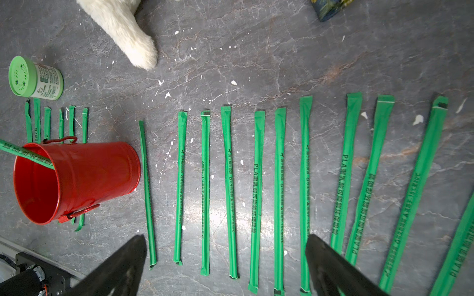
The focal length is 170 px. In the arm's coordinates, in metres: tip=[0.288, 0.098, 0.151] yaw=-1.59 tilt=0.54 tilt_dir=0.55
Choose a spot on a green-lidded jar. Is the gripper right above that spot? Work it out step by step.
Green-lidded jar: at (35, 79)
Where the gripper would land: (260, 186)
Error right in the picture ≈ -0.404 m
Error up in the picture ≈ 0.161 m
Picture right, in the arm's axes = (cos(yaw), sin(yaw)) = (cos(-1.59), sin(-1.59)) = (-0.019, -1.000)
Picture up, in the arm's axes = (-sin(yaw), cos(yaw)) = (1.000, -0.019)
Move = error right · picture right + error up · picture up = -0.404 · (-0.019, -1.000) + 0.161 · (1.000, -0.019) = (0.169, 0.401) m
New position = tip + move = (0.288, 0.098) + (0.169, 0.401) = (0.457, 0.499) m
Length of the move = √(0.169² + 0.401²) = 0.435 m
Lined up (within 0.02 m)? 0.435 ≥ 0.02, so no
